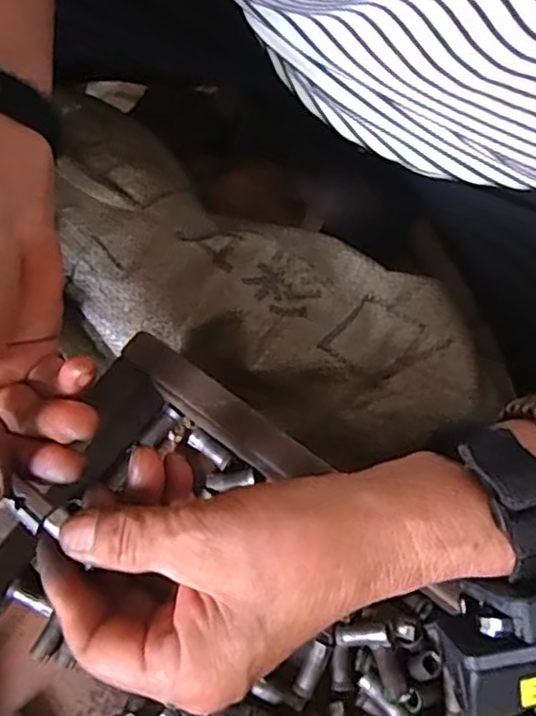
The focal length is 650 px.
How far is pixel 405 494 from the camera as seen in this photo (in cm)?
22.2

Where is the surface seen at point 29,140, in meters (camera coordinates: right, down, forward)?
(-0.102, -0.093, 0.268)

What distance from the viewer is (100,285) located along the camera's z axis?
355mm

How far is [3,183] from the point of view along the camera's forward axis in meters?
0.25

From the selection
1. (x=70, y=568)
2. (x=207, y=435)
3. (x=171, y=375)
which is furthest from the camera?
(x=207, y=435)

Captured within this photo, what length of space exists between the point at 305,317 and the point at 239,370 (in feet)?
0.16

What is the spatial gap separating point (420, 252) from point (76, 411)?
0.42m

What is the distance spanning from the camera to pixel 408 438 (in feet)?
1.16

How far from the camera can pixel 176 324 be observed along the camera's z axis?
1.175ft

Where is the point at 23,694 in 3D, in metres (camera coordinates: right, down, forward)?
(-0.116, 0.159, 0.309)

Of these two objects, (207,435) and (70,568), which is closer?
(70,568)

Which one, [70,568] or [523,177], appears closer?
[70,568]

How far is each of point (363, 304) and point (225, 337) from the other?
80 mm

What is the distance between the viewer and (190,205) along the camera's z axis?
14.96 inches

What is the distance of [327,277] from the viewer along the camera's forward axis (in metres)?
0.38

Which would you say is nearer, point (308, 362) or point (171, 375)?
point (171, 375)

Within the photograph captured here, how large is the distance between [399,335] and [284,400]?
0.07 m

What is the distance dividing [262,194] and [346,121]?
1.479ft

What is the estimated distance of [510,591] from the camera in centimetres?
22.7

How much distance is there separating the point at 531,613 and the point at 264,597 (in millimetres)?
88

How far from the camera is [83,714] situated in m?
0.31

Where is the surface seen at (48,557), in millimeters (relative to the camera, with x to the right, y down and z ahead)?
(-80, 72, 235)

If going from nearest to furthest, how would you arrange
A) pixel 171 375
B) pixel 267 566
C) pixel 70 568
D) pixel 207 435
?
1. pixel 267 566
2. pixel 70 568
3. pixel 171 375
4. pixel 207 435
